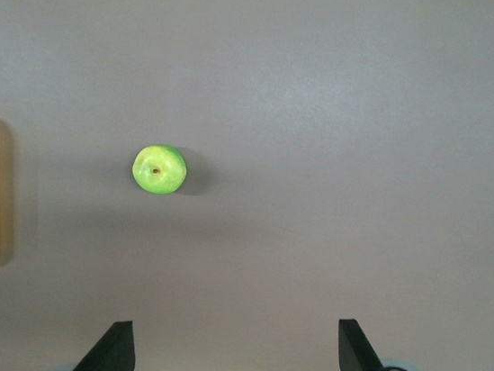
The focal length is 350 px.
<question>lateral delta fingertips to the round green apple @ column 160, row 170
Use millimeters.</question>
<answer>Roughly 136 millimeters left.</answer>
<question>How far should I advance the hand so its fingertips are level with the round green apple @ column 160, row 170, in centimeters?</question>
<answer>37.8 centimeters forward.</answer>
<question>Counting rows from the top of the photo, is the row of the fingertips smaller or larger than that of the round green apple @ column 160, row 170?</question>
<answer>The row number is larger for the fingertips.</answer>
